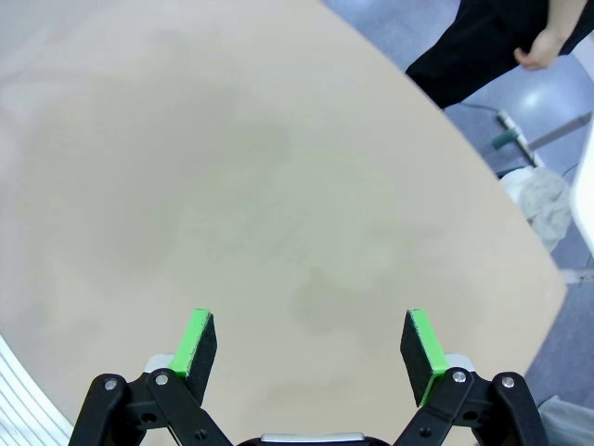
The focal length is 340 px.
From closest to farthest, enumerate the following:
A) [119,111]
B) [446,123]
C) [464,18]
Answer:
[119,111] < [446,123] < [464,18]

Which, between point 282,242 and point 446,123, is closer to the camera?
point 282,242

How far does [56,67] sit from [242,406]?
0.48 metres

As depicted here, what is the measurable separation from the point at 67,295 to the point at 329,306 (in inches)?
11.08

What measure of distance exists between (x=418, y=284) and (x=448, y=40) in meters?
0.73

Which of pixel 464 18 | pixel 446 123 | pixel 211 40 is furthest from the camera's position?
pixel 464 18

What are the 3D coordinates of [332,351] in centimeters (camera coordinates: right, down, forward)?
(3.6, 12.6, 33.5)

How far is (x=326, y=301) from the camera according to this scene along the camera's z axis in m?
0.34

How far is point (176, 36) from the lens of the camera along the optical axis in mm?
358

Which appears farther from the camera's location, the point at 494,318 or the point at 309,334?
the point at 494,318

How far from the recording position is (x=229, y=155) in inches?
13.67

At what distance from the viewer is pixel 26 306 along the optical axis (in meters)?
0.28

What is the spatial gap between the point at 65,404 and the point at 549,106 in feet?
8.59

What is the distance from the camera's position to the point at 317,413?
322 mm

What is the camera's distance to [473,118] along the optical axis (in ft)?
4.99

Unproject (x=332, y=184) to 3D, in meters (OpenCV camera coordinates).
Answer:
(0.038, -0.050, 0.363)

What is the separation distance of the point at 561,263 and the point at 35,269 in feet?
7.05

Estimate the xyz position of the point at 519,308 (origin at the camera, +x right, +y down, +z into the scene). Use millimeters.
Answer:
(306, 108, 387)

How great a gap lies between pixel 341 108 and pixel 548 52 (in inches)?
21.61

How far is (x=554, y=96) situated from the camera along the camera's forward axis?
1.73 meters

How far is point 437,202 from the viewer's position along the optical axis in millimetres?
385

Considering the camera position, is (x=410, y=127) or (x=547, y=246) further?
(x=547, y=246)

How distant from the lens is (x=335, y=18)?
0.41 metres
